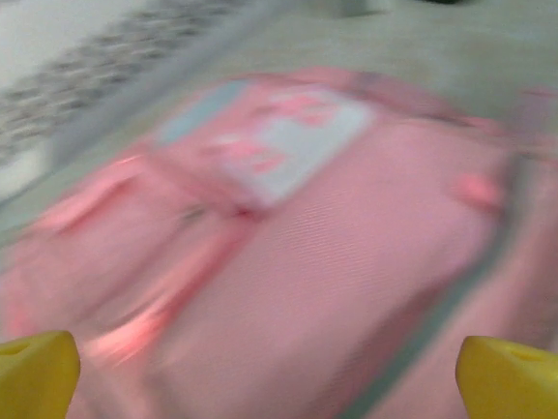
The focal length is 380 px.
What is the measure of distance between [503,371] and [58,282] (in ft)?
0.843

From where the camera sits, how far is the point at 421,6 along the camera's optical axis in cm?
51.9

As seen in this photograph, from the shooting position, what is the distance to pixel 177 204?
0.868ft

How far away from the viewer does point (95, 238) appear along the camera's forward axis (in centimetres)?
26.9

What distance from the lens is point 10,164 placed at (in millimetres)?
439

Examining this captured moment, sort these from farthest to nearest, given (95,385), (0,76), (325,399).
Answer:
(0,76) → (95,385) → (325,399)

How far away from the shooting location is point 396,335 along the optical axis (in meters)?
0.171

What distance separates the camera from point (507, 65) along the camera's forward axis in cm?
40.7

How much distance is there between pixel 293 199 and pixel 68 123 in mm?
372

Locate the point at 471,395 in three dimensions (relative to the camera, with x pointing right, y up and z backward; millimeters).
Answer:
(45, -44, -90)

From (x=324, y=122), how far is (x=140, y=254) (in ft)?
0.515

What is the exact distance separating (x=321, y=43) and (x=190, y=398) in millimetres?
471

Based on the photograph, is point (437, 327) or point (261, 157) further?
point (261, 157)

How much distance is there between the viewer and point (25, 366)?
7.3cm

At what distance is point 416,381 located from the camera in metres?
0.157

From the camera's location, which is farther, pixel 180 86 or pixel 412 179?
pixel 180 86

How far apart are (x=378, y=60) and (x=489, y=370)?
44.2 centimetres

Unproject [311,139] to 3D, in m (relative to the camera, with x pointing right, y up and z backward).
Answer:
(0.023, 0.048, -0.268)

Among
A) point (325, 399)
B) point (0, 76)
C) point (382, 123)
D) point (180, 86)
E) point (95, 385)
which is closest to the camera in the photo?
point (325, 399)

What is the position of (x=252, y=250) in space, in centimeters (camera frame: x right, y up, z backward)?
(-1.5, -2.3, -21.3)

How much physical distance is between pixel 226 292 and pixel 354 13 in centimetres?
48.0

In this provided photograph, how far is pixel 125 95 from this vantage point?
49.6 centimetres

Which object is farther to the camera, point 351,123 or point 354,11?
point 354,11
